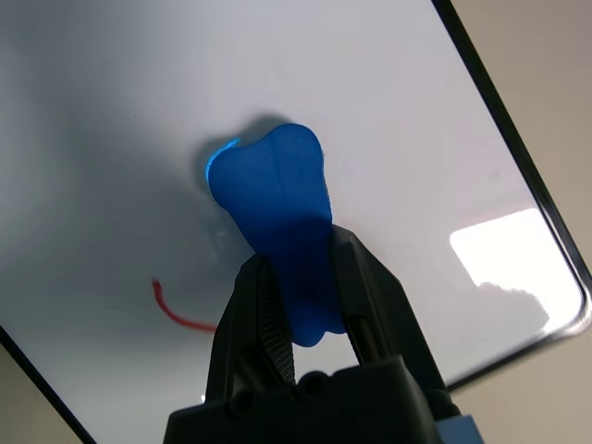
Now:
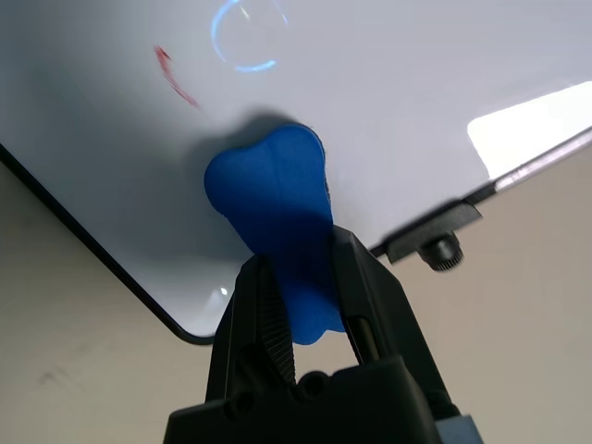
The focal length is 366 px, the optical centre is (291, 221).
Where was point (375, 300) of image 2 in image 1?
on the gripper
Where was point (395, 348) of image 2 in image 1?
on the gripper
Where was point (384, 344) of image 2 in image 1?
on the gripper
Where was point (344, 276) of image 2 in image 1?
on the gripper
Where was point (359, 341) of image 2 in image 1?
on the gripper
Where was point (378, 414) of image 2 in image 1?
on the gripper
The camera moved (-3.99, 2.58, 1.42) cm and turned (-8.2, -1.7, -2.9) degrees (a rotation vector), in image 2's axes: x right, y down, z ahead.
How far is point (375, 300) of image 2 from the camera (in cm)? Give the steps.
Same point in image 1: it moves with the camera, so can't triangulate
Depth: about 8.9 cm
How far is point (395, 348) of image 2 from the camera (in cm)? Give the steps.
Same point in image 1: it moves with the camera, so can't triangulate
Depth: about 7.8 cm
